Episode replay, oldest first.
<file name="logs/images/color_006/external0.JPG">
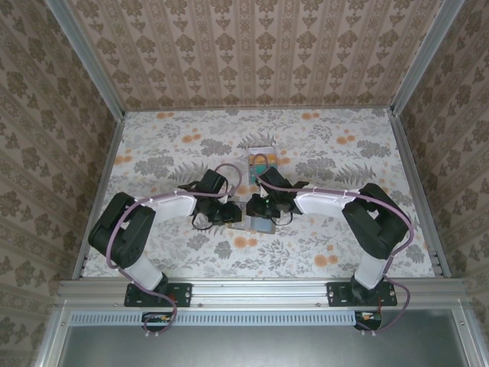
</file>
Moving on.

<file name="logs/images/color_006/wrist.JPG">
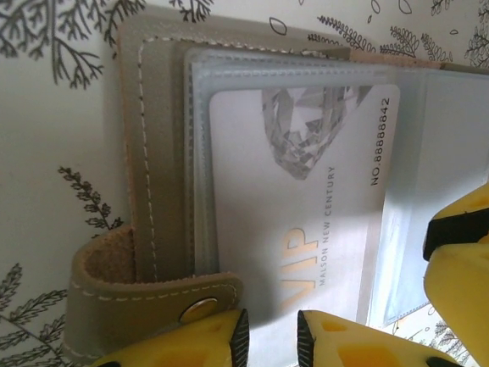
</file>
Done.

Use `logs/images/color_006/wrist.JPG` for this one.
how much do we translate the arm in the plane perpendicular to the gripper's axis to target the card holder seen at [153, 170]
2.5 centimetres to the left, 4.8 centimetres up
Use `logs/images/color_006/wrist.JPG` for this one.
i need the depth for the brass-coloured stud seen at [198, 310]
7.7 centimetres
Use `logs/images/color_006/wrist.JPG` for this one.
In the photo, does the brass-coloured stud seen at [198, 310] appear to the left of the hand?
yes
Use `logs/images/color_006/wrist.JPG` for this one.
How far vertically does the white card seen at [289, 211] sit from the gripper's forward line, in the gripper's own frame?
3.3 centimetres up
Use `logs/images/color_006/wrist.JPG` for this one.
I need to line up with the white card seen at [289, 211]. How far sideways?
0.4 centimetres to the right
